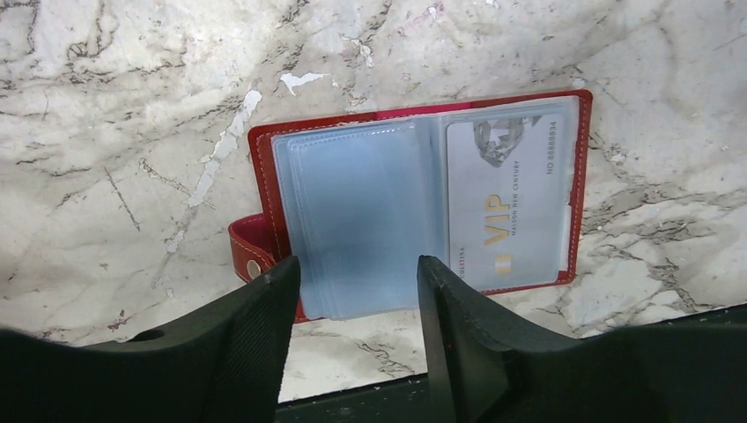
1. How far apart are the jaw tips and the card holder at 393,185 in mm? Roughly is fine. Tell me briefly.
About 44 mm.
2. Is the silvery-white VIP card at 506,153 beyond where the jaws end up after a 96 mm advance along their pointing direction?
No
3. The silvery-white VIP card — left of the gripper or not?
No
